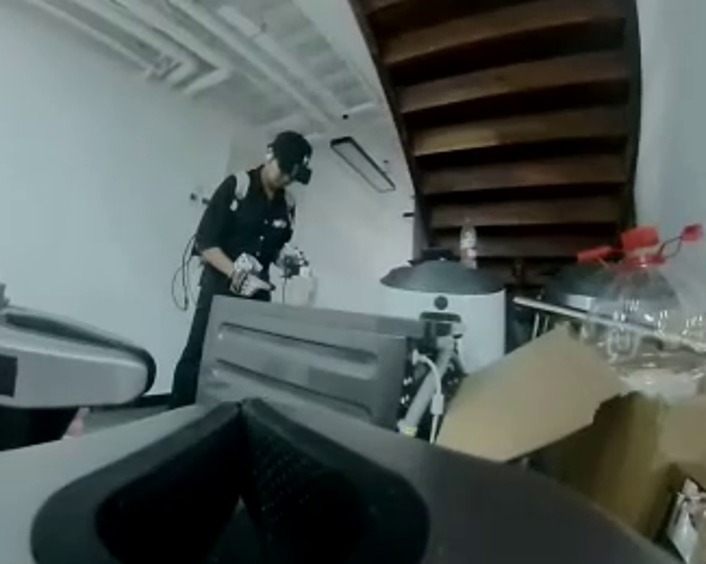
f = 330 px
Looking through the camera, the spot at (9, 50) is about 833mm away.
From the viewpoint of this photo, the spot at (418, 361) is 619mm away.
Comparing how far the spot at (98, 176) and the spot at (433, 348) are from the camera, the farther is the spot at (98, 176).
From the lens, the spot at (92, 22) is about 1134mm away.
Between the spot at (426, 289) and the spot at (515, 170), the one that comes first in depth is the spot at (426, 289).
